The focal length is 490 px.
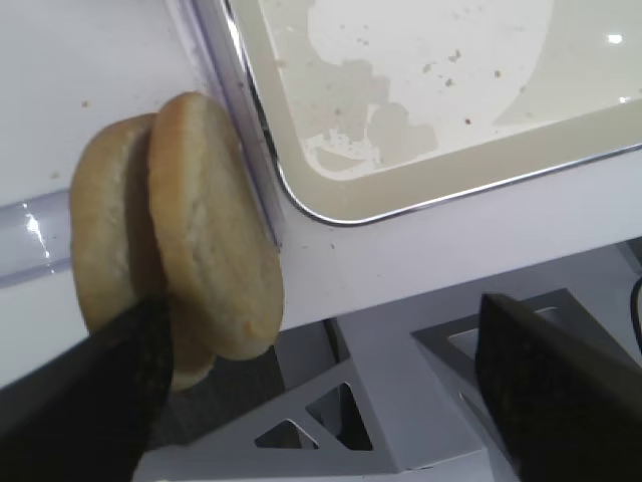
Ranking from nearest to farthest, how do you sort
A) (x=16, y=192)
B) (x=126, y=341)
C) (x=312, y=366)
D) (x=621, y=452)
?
(x=621, y=452), (x=126, y=341), (x=16, y=192), (x=312, y=366)

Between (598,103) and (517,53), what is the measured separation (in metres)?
0.045

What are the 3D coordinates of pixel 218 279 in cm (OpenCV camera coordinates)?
(-2.8, 1.7, 13.2)

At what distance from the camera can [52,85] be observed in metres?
0.188

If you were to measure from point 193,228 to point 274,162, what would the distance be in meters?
0.063

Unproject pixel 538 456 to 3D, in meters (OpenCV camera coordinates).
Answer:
(0.040, 0.044, 0.092)

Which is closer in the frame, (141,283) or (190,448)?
(141,283)

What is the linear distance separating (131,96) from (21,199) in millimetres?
65

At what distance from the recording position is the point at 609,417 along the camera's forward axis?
0.229 feet

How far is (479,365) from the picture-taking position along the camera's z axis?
0.392 feet

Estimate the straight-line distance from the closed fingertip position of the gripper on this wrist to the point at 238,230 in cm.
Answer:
5.0

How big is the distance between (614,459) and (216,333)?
0.098 m

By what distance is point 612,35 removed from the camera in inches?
7.76

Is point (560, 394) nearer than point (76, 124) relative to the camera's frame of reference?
Yes

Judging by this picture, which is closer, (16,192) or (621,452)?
(621,452)

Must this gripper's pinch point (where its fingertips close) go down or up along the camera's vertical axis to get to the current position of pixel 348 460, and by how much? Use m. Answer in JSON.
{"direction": "down", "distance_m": 0.152}

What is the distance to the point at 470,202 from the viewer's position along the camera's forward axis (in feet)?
0.742

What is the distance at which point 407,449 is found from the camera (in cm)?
41.5

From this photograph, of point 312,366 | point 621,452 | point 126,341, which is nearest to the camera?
point 621,452

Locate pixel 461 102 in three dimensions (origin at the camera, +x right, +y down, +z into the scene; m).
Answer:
(0.058, -0.047, 0.203)

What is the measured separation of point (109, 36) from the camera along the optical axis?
0.183 meters

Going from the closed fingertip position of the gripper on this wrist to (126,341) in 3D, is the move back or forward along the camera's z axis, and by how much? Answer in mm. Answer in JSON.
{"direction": "back", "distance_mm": 25}

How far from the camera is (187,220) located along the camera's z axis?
12.6cm

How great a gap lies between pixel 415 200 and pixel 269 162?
0.060m

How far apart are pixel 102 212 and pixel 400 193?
0.383 feet

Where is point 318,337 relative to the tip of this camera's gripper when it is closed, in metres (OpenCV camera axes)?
(-0.006, 0.129, 0.520)

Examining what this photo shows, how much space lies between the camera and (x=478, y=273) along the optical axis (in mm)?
244
